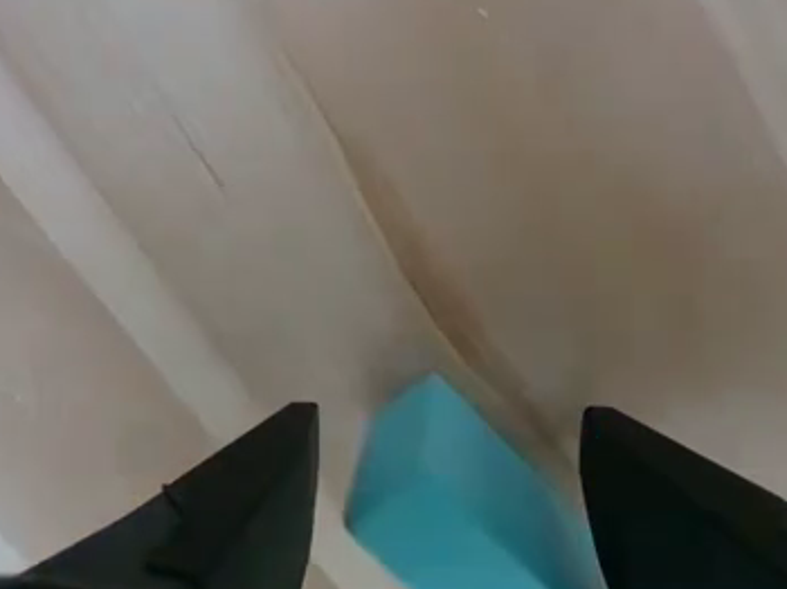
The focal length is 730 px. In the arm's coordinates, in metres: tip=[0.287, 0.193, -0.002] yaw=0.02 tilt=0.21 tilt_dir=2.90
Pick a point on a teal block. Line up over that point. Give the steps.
Teal block: pixel (475, 540)
Spot straight below the gripper: (454, 436)
Offset right in the image ≈ 0.006 m
Offset up in the image ≈ -0.004 m
Image right, in the arm's axes = (cos(yaw), sin(yaw)) = (cos(0.02), sin(0.02)) = (1.000, 0.020)
Image up, in the arm's axes = (-sin(yaw), cos(yaw)) = (-0.020, 1.000)
Move = offset right · image right + offset up · image up = 0.006 · (1.000, 0.020) + (-0.004) · (-0.020, 1.000) = (0.006, -0.004) m
New position = tip + move = (0.287, 0.193) + (0.006, -0.004) = (0.293, 0.189) m
Length of the move = √(0.006² + (-0.004)²) = 0.007 m
Already lined up (within 0.02 m)? 0.007 < 0.02, so yes
